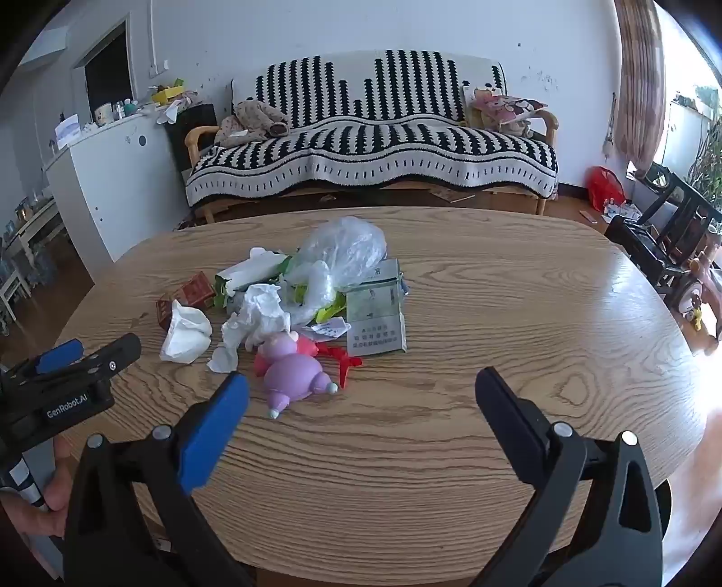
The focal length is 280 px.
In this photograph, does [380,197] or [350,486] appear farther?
[380,197]

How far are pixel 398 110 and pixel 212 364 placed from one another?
148.6 centimetres

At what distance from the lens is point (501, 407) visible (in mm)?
79

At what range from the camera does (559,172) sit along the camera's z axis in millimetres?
1570

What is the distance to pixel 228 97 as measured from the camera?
131.2 centimetres

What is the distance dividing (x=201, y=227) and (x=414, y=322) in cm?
51.4

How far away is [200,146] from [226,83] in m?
0.681

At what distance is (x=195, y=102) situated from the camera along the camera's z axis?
117.9 centimetres

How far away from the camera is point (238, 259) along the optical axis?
42.0cm

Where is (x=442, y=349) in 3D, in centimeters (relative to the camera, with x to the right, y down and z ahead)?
(8.1, 5.4, 27.0)

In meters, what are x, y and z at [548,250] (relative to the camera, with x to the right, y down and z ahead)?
(0.312, -0.076, 0.386)

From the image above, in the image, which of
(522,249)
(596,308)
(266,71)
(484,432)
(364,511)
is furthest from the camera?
(266,71)

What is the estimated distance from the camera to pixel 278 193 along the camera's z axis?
104.6 cm

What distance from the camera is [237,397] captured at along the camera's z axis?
0.097 m

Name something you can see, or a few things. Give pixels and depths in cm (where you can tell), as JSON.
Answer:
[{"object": "red bag", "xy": [605, 185]}, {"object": "oval wooden table", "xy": [519, 316], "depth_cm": 29.1}, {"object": "sofa", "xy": [375, 131], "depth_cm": 98.7}, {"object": "flat grey-green box", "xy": [375, 312], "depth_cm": 27.0}, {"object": "purple toy pig", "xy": [293, 370], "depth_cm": 22.0}, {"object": "clear plastic bag", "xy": [345, 249]}]

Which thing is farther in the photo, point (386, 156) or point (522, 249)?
point (386, 156)

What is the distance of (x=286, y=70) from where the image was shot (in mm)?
1151

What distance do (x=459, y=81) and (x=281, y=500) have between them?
5.810 feet
